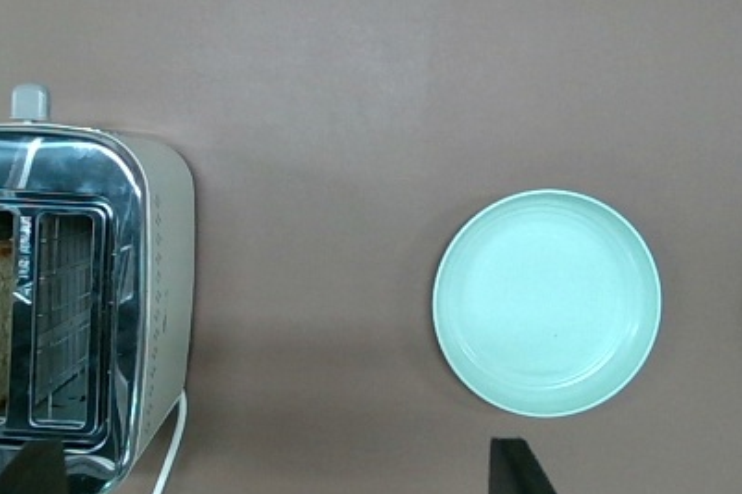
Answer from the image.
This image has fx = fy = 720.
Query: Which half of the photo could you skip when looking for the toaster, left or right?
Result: Right
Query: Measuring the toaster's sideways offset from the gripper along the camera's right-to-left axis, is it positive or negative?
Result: Positive
